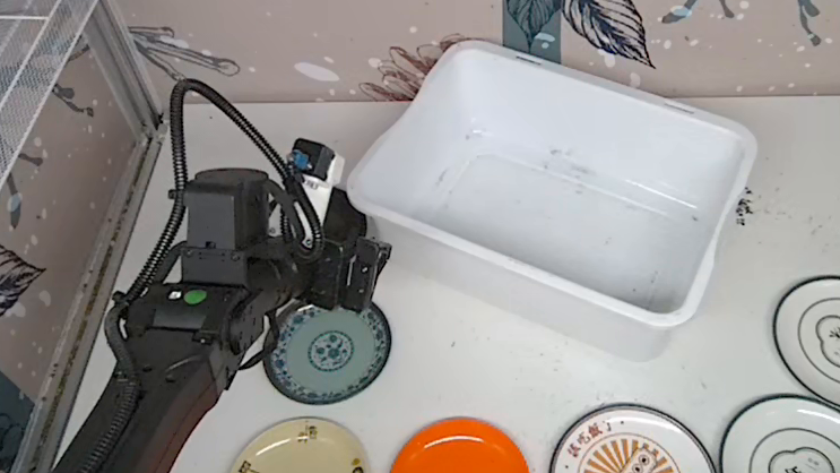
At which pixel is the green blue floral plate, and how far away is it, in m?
(314, 355), 0.975 m
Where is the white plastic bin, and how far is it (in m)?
(585, 201), 1.128 m
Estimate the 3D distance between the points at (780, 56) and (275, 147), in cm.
80.9
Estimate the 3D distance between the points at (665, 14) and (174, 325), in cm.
82.2
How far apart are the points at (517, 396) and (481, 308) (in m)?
0.125
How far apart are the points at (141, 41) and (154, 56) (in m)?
0.028
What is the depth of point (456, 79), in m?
1.107
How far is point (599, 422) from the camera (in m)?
0.904
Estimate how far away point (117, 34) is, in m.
1.153
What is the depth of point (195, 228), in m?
0.630
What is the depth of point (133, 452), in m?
0.484
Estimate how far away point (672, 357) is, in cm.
97.5
